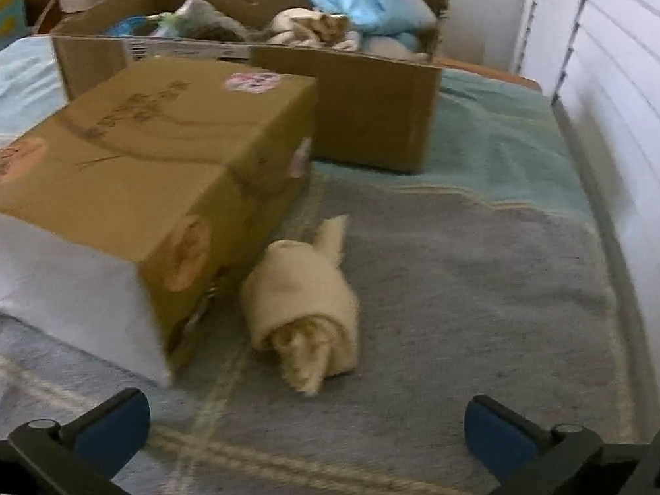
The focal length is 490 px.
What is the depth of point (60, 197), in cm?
13.5
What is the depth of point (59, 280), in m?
0.138
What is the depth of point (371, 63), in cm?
20.9
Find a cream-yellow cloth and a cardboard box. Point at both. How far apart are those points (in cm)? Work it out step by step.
Cream-yellow cloth: at (298, 302), depth ~ 15.1 cm
Cardboard box: at (133, 210), depth ~ 13.3 cm
Difference in the image plane ~ 5.4 cm
Depth difference = 15.1 - 13.3 = 1.8 cm
Total distance = sqrt(difference in the image plane**2 + depth difference**2) = sqrt(5.4**2 + 1.8**2) = 5.7 cm
